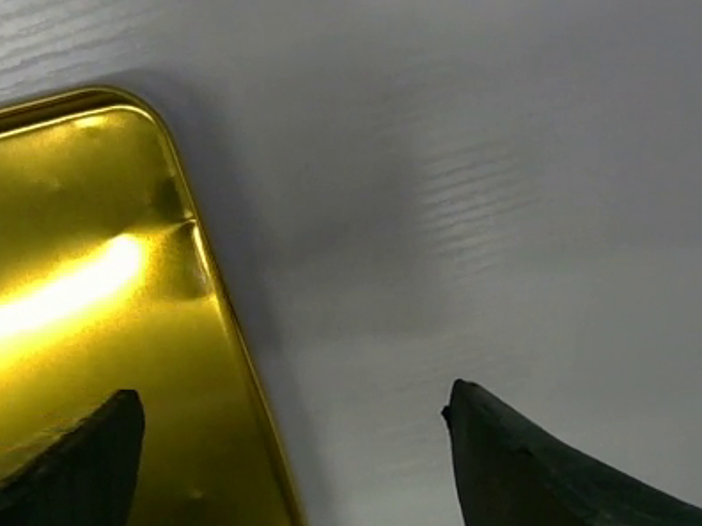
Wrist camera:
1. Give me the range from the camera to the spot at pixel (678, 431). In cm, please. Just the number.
21.1
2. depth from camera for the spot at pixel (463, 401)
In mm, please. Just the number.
132
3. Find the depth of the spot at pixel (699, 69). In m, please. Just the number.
0.170
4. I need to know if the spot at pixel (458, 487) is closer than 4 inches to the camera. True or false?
False
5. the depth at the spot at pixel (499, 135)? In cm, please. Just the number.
17.1
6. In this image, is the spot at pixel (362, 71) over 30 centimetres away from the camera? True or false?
False
